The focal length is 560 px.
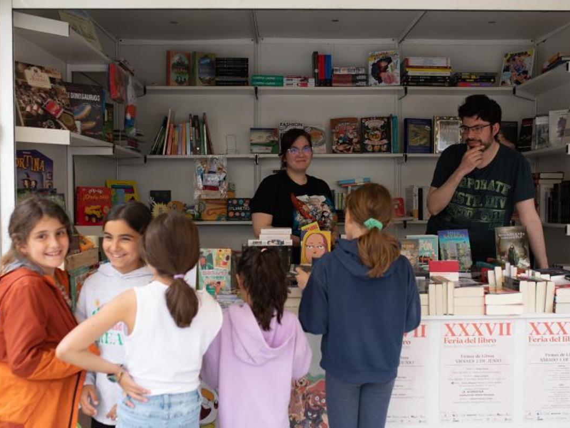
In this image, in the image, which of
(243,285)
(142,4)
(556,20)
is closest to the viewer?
(243,285)

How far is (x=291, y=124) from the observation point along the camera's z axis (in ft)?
16.1

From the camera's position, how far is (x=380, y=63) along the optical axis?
4.81 meters

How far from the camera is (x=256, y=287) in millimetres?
1877

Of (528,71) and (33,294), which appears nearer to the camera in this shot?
(33,294)

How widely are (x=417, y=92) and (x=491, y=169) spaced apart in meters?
1.90

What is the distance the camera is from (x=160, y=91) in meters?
4.88

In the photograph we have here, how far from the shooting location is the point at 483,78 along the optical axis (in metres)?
4.80

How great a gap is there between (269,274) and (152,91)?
11.2 feet

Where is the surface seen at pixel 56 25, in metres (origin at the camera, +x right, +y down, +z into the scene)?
(-1.09, -0.90, 2.71)

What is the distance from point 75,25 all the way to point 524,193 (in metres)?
2.68

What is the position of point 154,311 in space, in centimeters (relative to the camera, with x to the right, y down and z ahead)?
(-38, 28, 164)

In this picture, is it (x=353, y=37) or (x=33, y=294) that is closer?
(x=33, y=294)

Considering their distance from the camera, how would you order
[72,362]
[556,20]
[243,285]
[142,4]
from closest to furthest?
[72,362], [243,285], [142,4], [556,20]

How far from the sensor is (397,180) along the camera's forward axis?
507cm

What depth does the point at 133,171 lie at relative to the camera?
499 cm

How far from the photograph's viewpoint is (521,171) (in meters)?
3.12

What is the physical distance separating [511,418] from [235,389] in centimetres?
142

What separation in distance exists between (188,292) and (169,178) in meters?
3.52

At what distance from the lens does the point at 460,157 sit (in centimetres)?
334

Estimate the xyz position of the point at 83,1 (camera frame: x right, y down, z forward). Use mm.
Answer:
(-874, -919, 2450)

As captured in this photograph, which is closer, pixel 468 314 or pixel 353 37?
pixel 468 314

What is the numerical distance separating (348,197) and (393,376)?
697 millimetres
